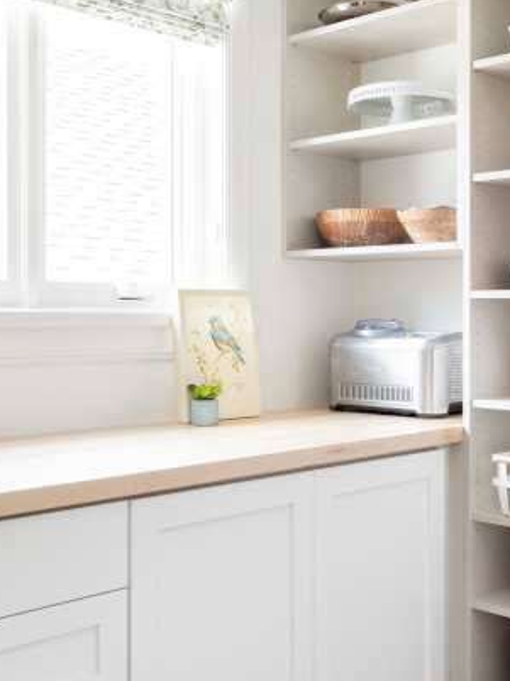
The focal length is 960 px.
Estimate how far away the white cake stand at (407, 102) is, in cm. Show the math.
Endpoints: (347, 102), (454, 102)
Physical size ≈ 28.7 cm
Apparent size = 454 - 347 = 107 px
Depth = focal length * physical size / apparent size = 960 * 28.7 / 107 = 257.5 cm
